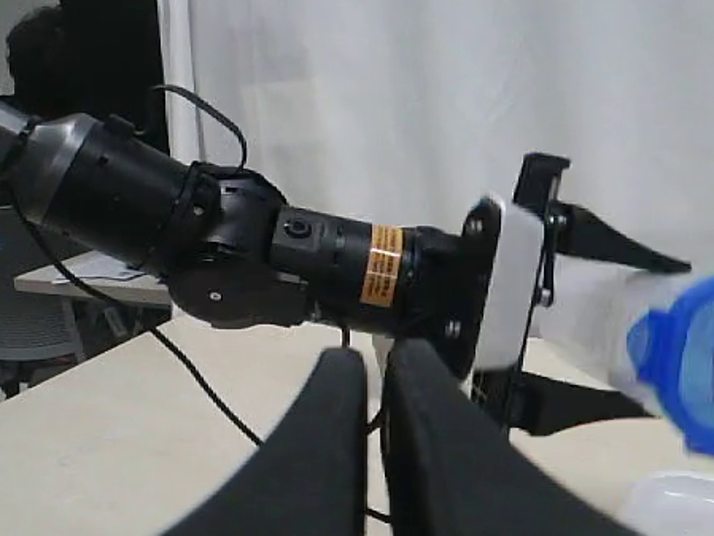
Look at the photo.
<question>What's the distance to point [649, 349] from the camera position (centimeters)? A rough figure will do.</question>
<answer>That's 31 cm.</answer>
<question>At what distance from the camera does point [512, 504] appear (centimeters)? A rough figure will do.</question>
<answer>Somewhere near 7 cm.</answer>
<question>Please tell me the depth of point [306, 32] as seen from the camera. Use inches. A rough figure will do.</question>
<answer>It's about 35 in away.</answer>
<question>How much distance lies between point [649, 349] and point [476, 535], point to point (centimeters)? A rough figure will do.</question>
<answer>Around 27 cm, point to point.</answer>
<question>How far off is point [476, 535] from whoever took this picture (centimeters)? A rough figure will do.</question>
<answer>That's 7 cm.</answer>
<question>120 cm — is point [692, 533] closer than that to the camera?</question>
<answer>yes</answer>
